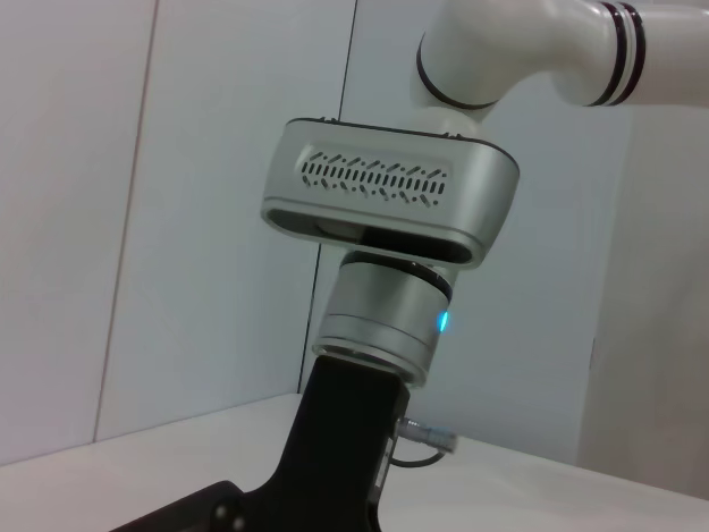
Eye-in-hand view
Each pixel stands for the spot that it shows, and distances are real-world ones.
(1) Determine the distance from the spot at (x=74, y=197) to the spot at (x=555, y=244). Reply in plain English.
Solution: As the crow flies, the spot at (x=74, y=197) to the spot at (x=555, y=244) is 573 millimeters.
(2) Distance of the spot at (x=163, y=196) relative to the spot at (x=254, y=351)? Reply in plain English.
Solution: As the crow flies, the spot at (x=254, y=351) to the spot at (x=163, y=196) is 265 millimeters.
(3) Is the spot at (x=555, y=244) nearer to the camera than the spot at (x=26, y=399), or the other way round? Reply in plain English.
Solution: The spot at (x=26, y=399) and the spot at (x=555, y=244) differ in depth, and the closer of them is the spot at (x=26, y=399).
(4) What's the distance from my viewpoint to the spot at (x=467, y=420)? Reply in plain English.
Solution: Measured from the camera, the spot at (x=467, y=420) is 914 millimeters away.
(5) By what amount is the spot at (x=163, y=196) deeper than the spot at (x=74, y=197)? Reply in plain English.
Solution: The spot at (x=163, y=196) is farther from the camera than the spot at (x=74, y=197) by 98 millimeters.
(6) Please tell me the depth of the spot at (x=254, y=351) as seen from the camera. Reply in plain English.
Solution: Judging by eye, the spot at (x=254, y=351) is 868 millimeters from the camera.
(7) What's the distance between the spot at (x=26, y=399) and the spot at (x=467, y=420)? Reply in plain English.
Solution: The straight-line distance between the spot at (x=26, y=399) and the spot at (x=467, y=420) is 549 millimeters.
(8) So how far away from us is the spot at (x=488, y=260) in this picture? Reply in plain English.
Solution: The picture puts the spot at (x=488, y=260) at a depth of 902 millimeters.
